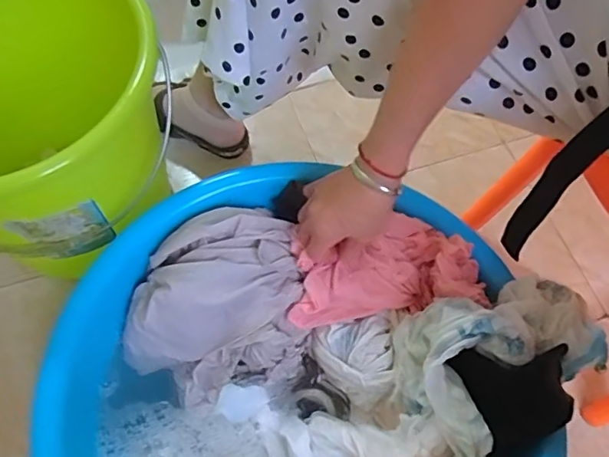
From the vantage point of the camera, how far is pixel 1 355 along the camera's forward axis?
682 mm

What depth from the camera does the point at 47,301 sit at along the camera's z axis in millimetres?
710

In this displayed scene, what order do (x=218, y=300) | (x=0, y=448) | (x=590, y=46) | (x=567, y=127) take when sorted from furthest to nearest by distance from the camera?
(x=0, y=448) > (x=218, y=300) > (x=567, y=127) > (x=590, y=46)

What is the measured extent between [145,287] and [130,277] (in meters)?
0.034

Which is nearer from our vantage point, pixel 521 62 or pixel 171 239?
pixel 521 62

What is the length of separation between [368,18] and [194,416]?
436 millimetres

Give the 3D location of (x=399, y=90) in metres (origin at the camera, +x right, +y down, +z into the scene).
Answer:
(0.078, -0.114, 0.436)

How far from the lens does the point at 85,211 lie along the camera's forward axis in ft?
1.821

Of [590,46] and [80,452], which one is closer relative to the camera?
[590,46]

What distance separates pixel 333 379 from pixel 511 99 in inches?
13.38

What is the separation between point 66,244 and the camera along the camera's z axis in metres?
0.592

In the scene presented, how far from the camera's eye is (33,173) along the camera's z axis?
0.451 metres

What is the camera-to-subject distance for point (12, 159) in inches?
25.91

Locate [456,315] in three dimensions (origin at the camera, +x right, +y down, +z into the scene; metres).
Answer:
(0.141, 0.080, 0.488)

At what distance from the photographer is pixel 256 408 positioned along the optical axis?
0.561 m

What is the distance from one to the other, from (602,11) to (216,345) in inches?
18.65

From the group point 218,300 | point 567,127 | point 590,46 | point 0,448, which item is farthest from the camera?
point 0,448

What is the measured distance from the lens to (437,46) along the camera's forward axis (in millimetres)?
404

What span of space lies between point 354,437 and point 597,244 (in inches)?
19.09

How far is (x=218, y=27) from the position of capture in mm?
537

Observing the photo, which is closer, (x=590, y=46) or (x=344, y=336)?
(x=590, y=46)

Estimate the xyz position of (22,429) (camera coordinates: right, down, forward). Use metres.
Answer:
(-0.346, 0.247, 0.648)

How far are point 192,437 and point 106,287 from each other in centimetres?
18.5
